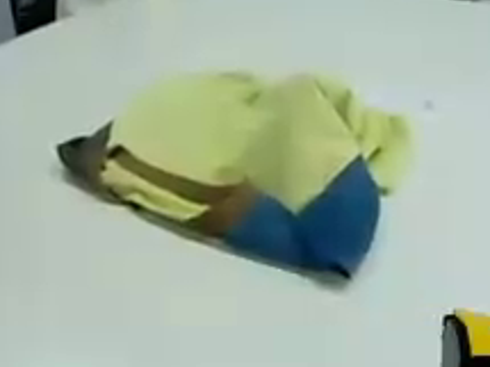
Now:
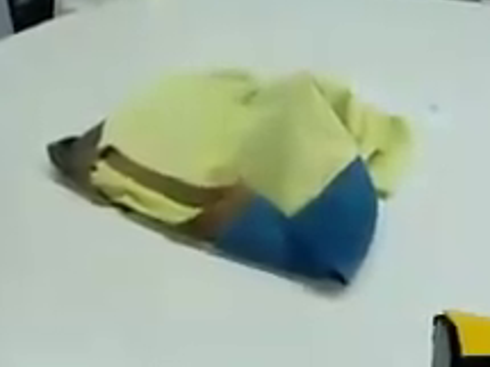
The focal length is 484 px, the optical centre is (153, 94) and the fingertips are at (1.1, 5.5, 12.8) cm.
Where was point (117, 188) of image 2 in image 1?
[126, 186]
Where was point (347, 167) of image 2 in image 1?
[348, 165]
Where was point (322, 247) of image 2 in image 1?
[327, 243]
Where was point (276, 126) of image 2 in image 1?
[280, 126]
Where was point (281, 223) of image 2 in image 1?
[288, 220]
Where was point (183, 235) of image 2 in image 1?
[192, 232]
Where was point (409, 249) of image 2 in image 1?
[411, 245]
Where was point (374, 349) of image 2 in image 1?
[379, 346]
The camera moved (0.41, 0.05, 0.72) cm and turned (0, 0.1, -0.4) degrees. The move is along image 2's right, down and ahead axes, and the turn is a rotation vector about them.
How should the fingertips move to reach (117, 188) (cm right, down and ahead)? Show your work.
In image 1: (126, 186)
Lens distortion: small
Corrected for the turn = (126, 186) rotated by (0, -0.1, 0.4) degrees = (125, 186)
Shift in x = 125 - 117 = 8 px, too small to triangulate
Depth by eye ≈ 35.5 cm
Right of the camera = (x - centre x) * depth / focal length = (117 - 153) * 35.5 / 484 = -2.6 cm
Down from the camera = (y - centre y) * depth / focal length = (188 - 94) * 35.5 / 484 = 6.9 cm
From the fingertips = (right, down, depth) - fingertips = (-2.6, 6.9, 35.5) - (1.1, 5.5, 12.8) = (-3.7, 1.4, 22.7) cm
Between the fingers? no
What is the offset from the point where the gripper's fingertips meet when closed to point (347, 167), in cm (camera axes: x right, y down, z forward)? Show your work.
In image 1: (348, 165)
Lens distortion: too large to triangulate
Depth by eye ≈ 30.7 cm
Right of the camera ≈ 13.1 cm
Down from the camera ≈ 5.0 cm
From the fingertips = (right, down, depth) - fingertips = (13.1, 5.0, 30.7) - (1.1, 5.5, 12.8) = (12.0, -0.5, 17.9) cm
Between the fingers? no
